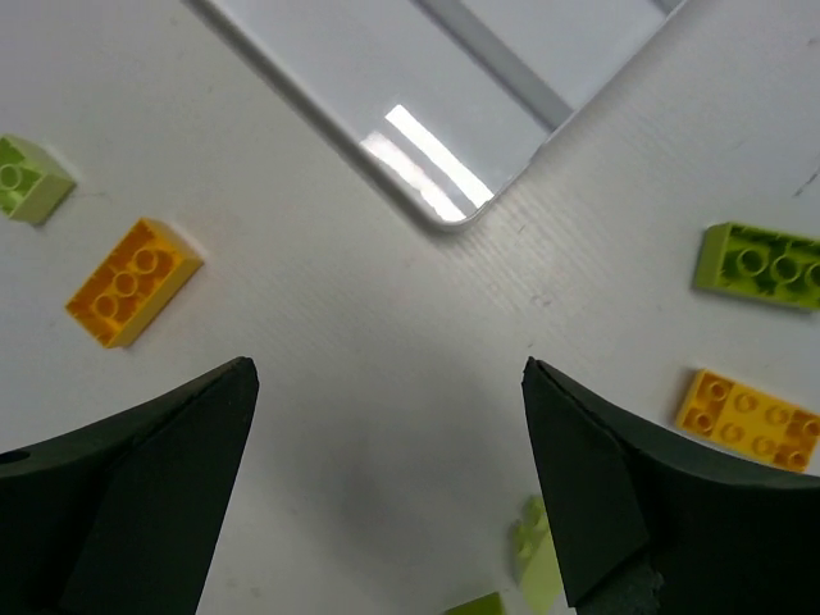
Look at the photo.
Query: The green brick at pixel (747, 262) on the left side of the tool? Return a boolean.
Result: false
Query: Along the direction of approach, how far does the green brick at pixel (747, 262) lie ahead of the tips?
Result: 9.2 cm
